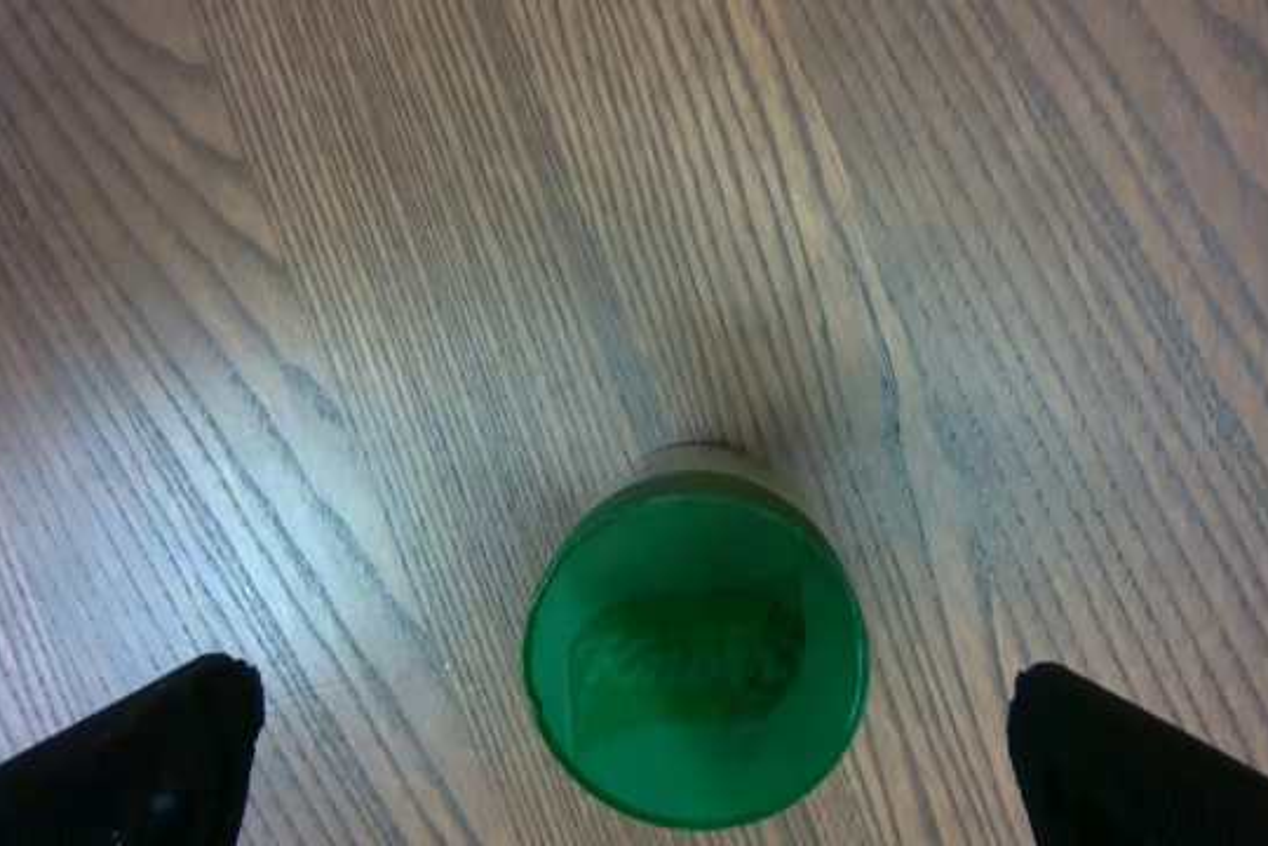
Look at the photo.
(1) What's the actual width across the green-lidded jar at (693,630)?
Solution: 6.5 centimetres
